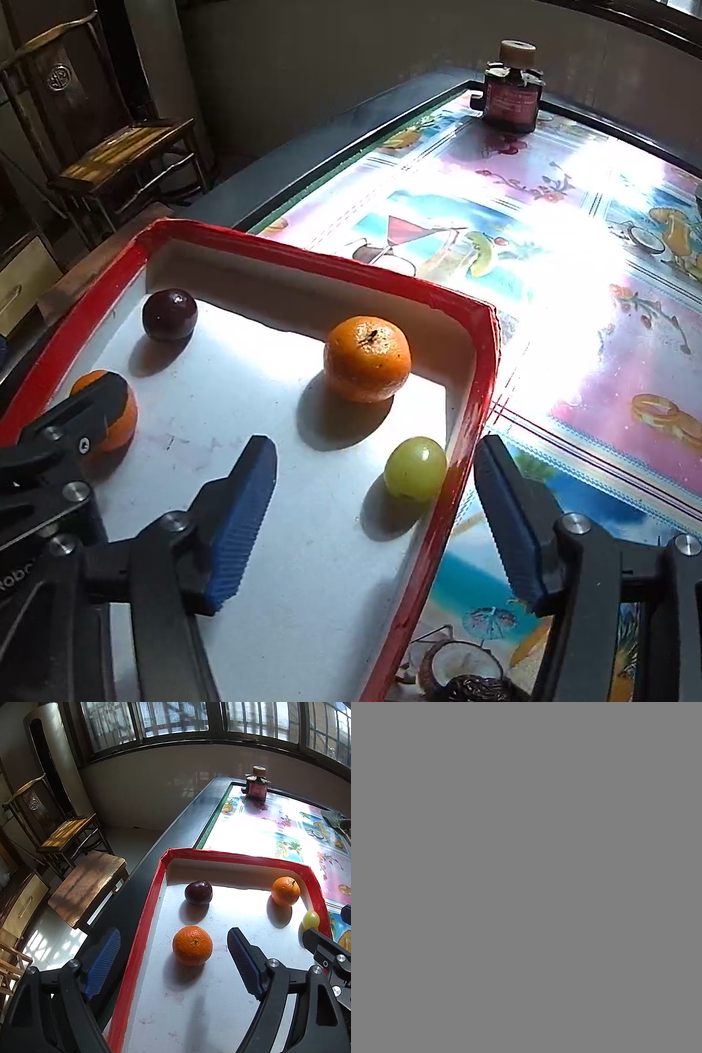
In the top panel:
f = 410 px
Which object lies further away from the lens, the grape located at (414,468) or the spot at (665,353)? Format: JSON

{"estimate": "spot at (665,353)"}

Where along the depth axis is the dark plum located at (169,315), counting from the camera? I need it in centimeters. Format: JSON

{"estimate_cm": 18.9}

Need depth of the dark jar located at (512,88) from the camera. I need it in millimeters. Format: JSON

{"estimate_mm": 299}

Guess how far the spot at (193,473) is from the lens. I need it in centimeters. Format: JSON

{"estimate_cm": 16.5}

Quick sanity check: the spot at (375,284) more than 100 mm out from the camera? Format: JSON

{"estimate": true}

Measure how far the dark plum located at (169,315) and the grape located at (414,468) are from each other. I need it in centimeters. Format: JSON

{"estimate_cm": 13.6}

